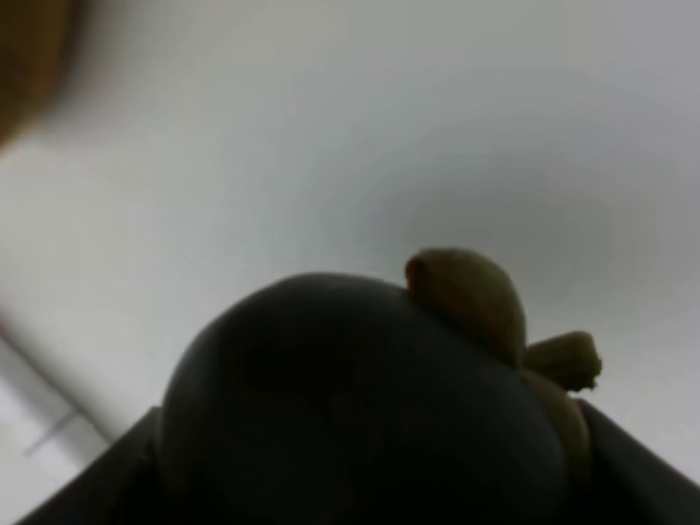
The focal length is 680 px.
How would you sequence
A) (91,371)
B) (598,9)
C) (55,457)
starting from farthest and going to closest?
(91,371), (598,9), (55,457)

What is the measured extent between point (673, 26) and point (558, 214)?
46 mm

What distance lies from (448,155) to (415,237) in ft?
0.07

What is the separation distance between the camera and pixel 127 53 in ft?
0.55

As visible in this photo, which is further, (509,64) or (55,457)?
(509,64)

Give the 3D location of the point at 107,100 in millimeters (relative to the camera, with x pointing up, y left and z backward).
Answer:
(40, 60, -171)

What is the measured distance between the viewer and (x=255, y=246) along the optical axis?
175mm

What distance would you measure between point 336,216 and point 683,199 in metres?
0.08

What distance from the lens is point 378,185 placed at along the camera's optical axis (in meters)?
0.17

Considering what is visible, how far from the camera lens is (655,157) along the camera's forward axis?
15.4 centimetres

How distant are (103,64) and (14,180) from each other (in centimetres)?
4.1

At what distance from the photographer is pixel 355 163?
0.17 metres

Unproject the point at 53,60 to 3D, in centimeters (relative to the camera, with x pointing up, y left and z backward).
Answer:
(4.7, 7.0, -16.2)

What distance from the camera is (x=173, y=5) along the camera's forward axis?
0.530ft

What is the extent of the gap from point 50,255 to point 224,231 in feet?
0.16

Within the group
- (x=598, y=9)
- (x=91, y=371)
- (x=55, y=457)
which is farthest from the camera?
(x=91, y=371)

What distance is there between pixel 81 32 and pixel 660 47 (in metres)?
0.13

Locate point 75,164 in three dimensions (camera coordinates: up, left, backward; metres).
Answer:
(0.025, 0.071, -0.177)

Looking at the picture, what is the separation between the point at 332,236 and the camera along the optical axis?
0.17 metres

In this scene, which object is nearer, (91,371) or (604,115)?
(604,115)

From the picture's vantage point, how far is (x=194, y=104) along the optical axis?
0.17 meters

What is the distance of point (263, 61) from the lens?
162 mm

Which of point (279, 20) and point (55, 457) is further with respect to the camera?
point (279, 20)
